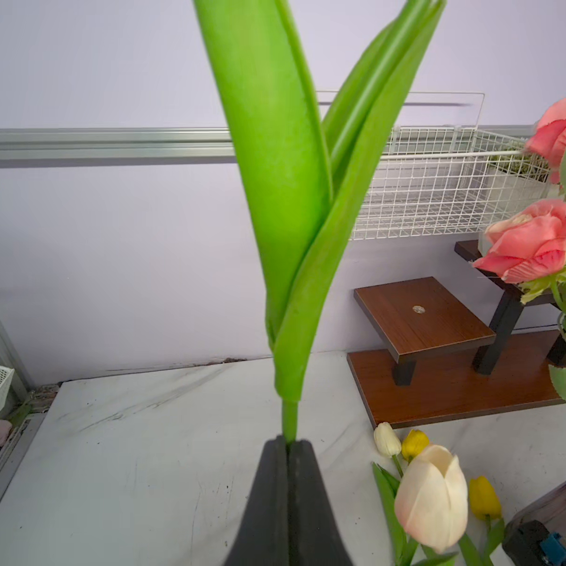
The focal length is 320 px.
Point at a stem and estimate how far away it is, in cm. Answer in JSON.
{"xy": [288, 405], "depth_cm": 9.1}
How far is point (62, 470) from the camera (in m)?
0.456
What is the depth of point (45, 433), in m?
0.502
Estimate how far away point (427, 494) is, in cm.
15.2
